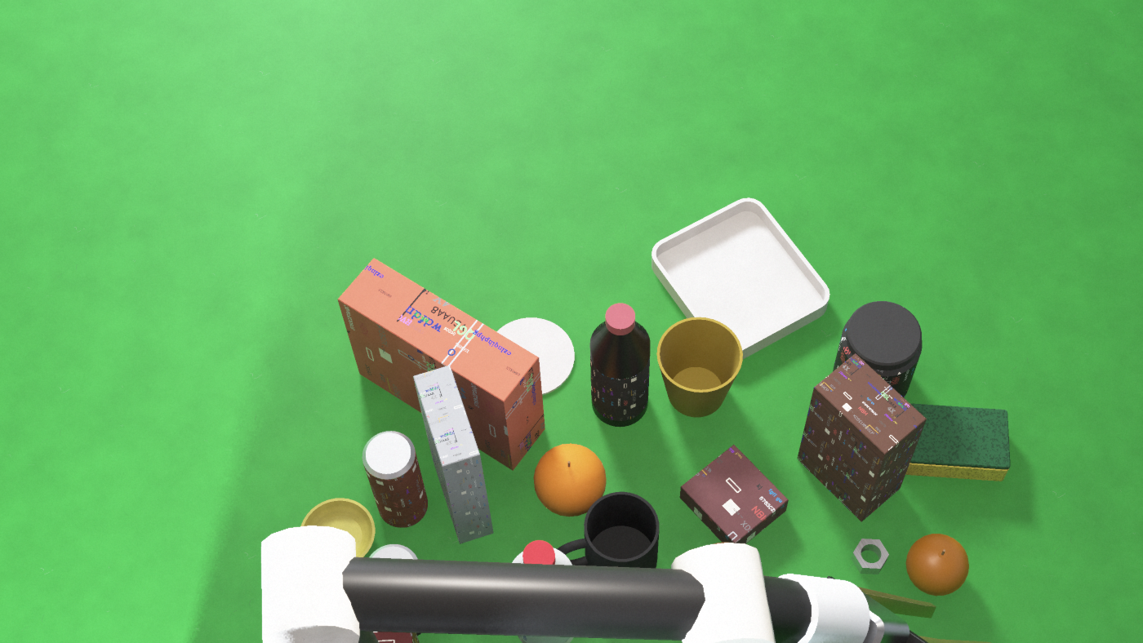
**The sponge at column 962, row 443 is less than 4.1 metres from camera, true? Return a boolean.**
True

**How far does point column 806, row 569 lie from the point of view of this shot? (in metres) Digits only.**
1.67

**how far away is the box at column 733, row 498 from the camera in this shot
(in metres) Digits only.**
1.67

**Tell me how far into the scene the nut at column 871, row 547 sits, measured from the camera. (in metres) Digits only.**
1.67

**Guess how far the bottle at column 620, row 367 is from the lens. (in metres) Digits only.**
1.64

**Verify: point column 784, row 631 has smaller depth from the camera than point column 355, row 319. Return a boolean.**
True

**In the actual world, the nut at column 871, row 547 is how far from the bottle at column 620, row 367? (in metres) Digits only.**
0.32

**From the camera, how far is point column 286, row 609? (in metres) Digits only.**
1.09

